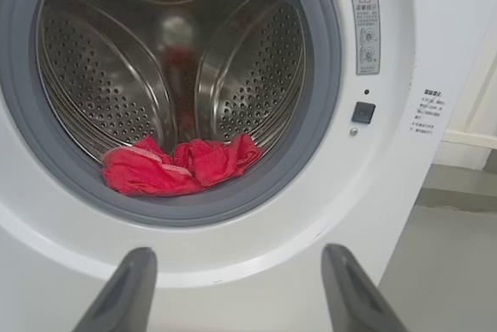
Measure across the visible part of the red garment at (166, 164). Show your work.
Actual size ≈ 18.0 cm
Endpoints: (103, 166), (251, 163)
Size in the image = √((251 − 103)² + (166 − 163)²) = 148 px
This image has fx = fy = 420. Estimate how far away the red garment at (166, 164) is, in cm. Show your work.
Depth = focal length × actual size ÷ size in the image = 420 × 18.0 ÷ 148 = 51.1 cm
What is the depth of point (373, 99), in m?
0.438
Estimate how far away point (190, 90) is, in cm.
74.7
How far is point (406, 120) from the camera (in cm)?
43.4
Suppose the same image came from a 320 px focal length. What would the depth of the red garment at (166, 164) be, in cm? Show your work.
Depth = focal length × actual size ÷ size in the image = 320 × 18.0 ÷ 148 = 38.9 cm
